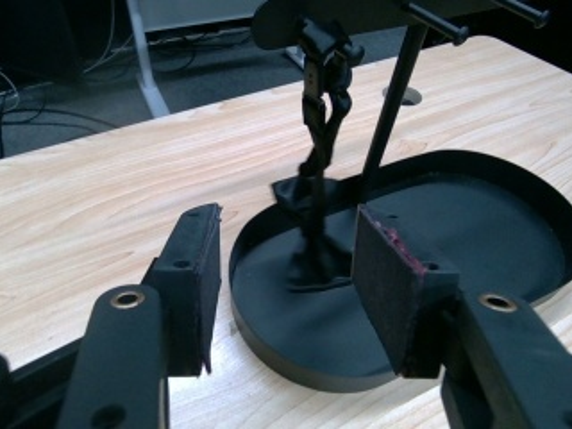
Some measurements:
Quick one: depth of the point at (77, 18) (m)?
1.53 metres
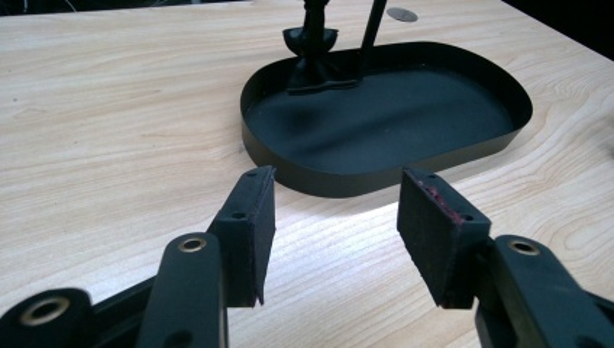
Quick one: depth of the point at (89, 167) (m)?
0.23 metres
